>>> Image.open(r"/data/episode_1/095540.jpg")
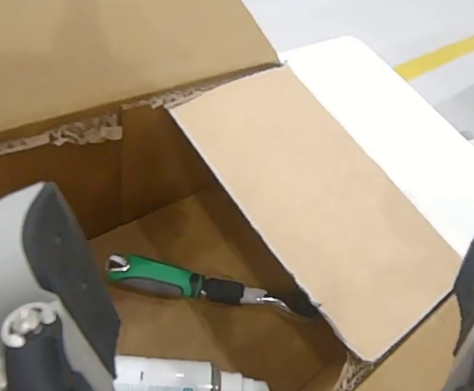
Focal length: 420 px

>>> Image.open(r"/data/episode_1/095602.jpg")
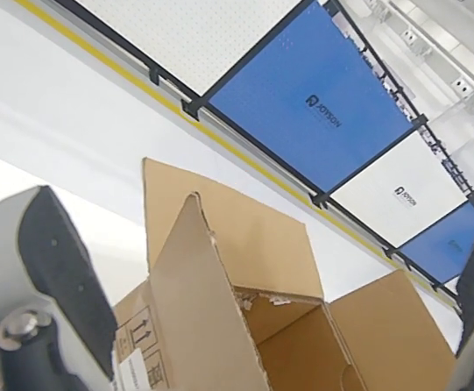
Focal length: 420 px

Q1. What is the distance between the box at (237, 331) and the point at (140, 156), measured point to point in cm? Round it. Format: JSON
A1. {"result_cm": 186}

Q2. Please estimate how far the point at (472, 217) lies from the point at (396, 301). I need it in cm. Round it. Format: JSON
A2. {"result_cm": 452}

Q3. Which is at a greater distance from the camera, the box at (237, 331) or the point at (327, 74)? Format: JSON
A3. {"result": "point at (327, 74)"}

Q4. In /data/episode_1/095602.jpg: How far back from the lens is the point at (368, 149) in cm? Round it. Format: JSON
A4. {"result_cm": 344}

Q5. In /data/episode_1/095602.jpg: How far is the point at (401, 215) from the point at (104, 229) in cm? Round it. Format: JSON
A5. {"result_cm": 400}

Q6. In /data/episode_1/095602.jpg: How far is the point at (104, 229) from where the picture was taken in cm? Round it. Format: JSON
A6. {"result_cm": 60}

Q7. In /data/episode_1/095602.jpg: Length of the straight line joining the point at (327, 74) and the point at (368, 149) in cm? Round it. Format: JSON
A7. {"result_cm": 88}

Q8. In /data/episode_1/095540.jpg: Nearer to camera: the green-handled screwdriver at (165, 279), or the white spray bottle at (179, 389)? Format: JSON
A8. {"result": "white spray bottle"}

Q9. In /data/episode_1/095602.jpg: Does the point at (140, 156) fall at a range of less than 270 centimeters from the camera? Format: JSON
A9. {"result": true}

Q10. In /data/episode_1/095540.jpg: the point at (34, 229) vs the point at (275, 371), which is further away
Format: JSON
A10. {"result": "point at (275, 371)"}

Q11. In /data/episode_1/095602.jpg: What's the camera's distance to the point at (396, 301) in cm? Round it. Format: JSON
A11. {"result_cm": 58}

